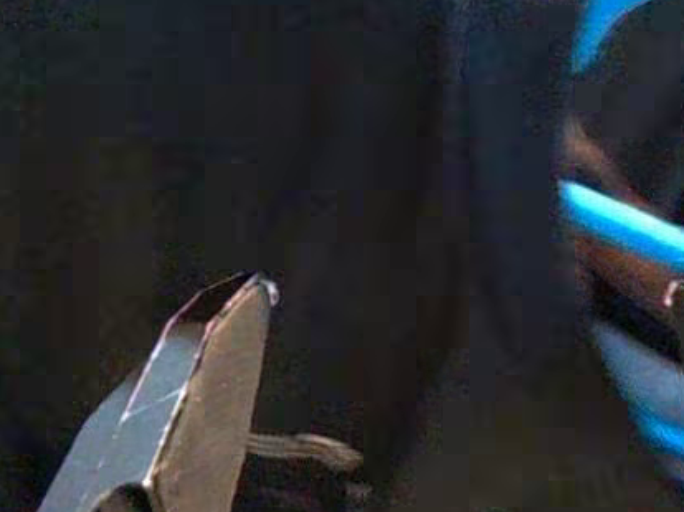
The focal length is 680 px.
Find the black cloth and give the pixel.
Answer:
[301, 149]

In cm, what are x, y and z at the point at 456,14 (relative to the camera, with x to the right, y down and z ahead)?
(1.6, -3.4, 9.1)

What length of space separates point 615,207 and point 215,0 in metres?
0.071

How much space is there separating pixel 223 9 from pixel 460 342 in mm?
67

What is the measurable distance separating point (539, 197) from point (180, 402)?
57mm

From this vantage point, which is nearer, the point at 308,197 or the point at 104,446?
the point at 104,446

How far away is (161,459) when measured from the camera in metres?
0.071

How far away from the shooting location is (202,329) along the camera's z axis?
87 mm

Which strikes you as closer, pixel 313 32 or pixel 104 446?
pixel 104 446

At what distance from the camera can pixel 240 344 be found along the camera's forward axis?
3.77 inches

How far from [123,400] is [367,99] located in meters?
0.055

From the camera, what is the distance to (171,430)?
74 mm

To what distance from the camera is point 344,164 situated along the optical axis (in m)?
0.111

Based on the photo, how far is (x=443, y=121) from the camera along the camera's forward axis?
9.9 centimetres

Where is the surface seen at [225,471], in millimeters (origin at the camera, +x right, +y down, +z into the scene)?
(-15, 27, 89)

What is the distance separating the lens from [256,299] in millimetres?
101

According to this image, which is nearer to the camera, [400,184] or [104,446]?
[104,446]

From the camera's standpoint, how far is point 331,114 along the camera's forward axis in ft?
0.350
